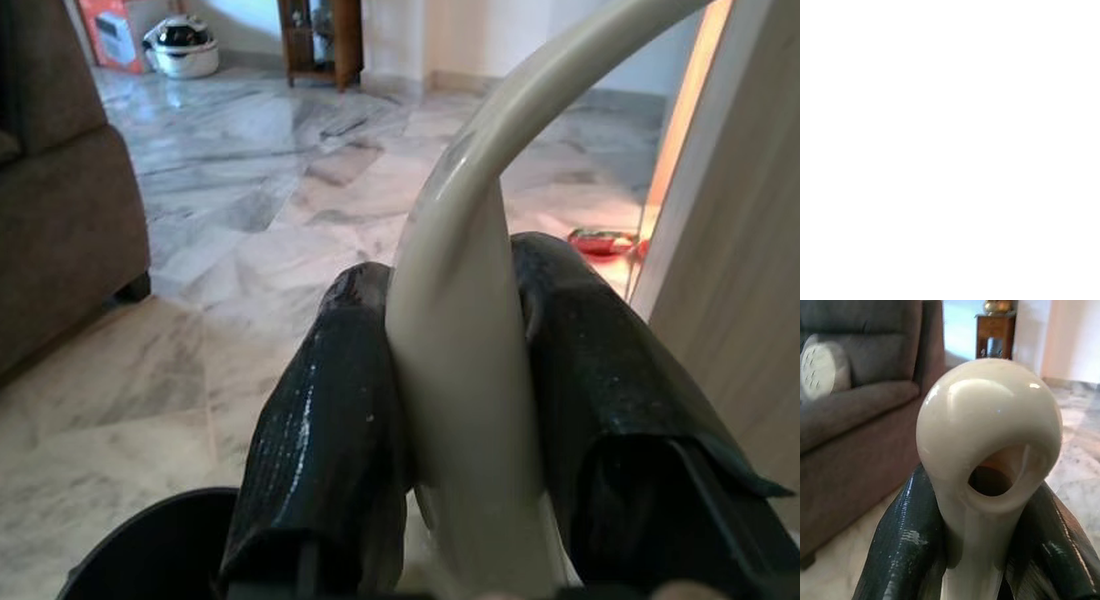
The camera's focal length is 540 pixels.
[request] Along the viewing direction, how far away is the curved cream handle at (470, 296) in millimetres?
[reply] about 66 mm
[request] What's the range from the camera to the spot at pixel (19, 458) in millimetres?
[reply] about 978 mm
[request] Depth check: is the spot at pixel (98, 551) in front of the spot at pixel (476, 301) from the camera's point of view? Return a boolean.
[reply] false
[request] Please estimate how far the curved cream handle at (470, 296) lies from the spot at pixel (98, 551). I need it in millimetres.
[reply] about 662 mm
[request] Which one is less deep in the scene, the spot at pixel (456, 435) or the spot at pixel (66, 454)?
[reply] the spot at pixel (456, 435)
